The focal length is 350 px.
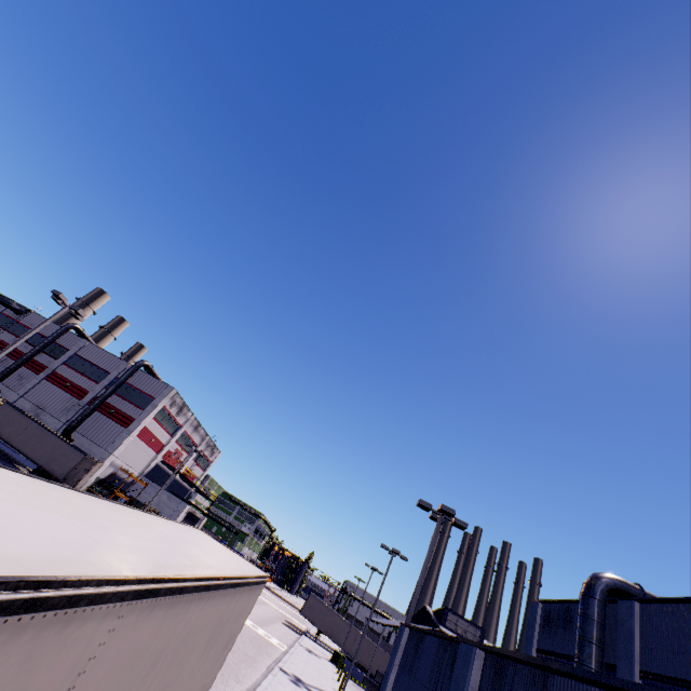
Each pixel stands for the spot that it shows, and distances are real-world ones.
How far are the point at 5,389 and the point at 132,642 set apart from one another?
58273mm

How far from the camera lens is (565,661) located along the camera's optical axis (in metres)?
16.6

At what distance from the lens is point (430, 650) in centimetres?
996

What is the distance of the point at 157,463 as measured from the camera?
49.0m

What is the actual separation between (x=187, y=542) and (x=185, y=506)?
1734 inches

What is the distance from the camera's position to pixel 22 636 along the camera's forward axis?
8.12 feet

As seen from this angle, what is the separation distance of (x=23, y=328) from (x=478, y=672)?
67386mm

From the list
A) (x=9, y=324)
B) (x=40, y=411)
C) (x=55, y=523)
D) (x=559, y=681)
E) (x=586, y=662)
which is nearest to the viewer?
(x=55, y=523)

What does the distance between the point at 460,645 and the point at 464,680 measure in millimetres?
915

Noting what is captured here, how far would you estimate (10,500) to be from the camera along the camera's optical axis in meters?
3.60

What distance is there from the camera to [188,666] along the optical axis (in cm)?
637

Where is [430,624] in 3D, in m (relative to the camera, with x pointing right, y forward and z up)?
(10.81, 44.06, -35.59)

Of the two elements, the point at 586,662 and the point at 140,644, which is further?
the point at 586,662

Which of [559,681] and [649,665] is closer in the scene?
[559,681]

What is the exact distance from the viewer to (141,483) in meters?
44.4

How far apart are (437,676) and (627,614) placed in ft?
35.8

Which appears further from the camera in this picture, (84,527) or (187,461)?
(187,461)

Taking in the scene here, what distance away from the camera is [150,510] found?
4281 cm

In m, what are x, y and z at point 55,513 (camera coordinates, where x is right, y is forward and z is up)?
(-3.41, 4.06, -1.97)

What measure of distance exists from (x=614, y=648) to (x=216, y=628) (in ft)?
55.1

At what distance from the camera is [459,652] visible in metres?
7.43

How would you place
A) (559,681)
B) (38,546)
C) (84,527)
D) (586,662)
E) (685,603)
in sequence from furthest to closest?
(586,662), (685,603), (559,681), (84,527), (38,546)

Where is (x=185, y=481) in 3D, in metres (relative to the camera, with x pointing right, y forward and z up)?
(-26.67, 57.47, -22.54)
